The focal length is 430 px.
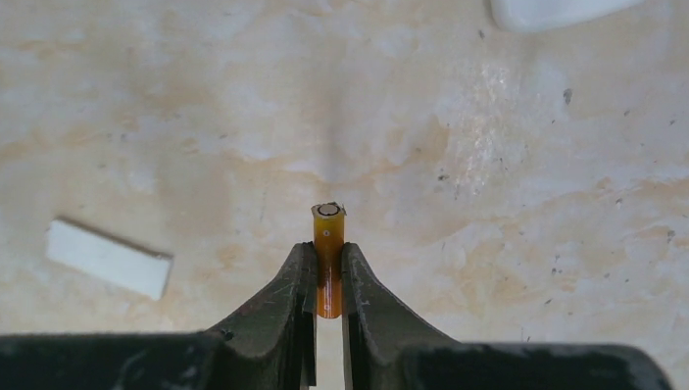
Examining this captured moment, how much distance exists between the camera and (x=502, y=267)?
204 mm

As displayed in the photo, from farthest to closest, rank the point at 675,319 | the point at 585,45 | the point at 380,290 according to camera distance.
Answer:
the point at 675,319, the point at 585,45, the point at 380,290

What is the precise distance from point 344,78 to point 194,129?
0.232 feet

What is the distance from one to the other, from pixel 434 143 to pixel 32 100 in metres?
0.18

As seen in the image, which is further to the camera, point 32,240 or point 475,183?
point 32,240

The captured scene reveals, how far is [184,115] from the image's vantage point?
186mm

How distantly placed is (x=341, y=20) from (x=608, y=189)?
137 mm

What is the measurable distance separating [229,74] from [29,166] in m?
0.11

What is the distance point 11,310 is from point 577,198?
0.987 feet

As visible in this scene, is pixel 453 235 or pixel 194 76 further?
pixel 453 235

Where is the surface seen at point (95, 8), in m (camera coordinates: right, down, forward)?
(-0.103, -0.077, 0.171)

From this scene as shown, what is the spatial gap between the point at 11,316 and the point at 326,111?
216mm

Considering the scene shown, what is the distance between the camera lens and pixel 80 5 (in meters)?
0.17

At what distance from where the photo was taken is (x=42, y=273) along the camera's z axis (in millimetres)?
223

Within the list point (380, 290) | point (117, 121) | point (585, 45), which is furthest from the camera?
point (117, 121)

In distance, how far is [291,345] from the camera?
0.07m

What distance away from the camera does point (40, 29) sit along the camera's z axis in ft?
0.58

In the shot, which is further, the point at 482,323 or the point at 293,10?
the point at 482,323

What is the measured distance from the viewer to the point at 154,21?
0.564 feet

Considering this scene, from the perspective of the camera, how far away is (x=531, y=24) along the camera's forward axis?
151mm

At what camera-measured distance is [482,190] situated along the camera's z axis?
0.19m

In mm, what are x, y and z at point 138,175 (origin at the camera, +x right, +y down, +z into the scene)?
(-97, -9, 198)

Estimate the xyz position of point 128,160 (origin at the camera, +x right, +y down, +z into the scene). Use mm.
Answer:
(-100, -16, 195)
